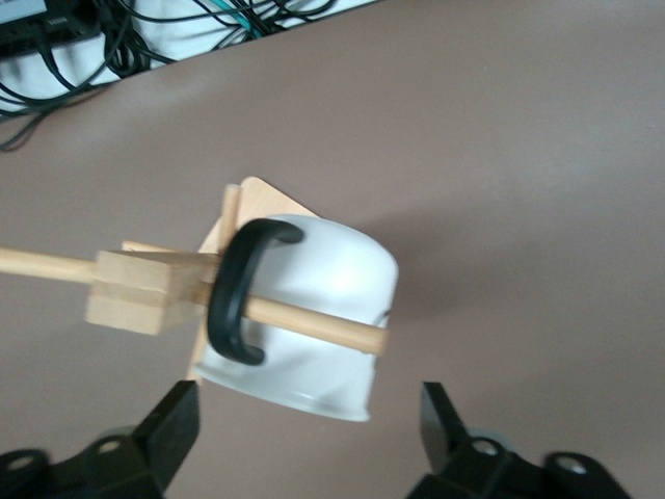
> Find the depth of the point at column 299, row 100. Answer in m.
0.48
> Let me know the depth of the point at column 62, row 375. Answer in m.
0.47
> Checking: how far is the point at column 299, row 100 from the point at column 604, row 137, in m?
0.37
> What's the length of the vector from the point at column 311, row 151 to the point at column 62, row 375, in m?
0.39
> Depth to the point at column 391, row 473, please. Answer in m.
0.47
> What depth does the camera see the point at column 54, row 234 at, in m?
0.47
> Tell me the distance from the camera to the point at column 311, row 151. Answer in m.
0.48
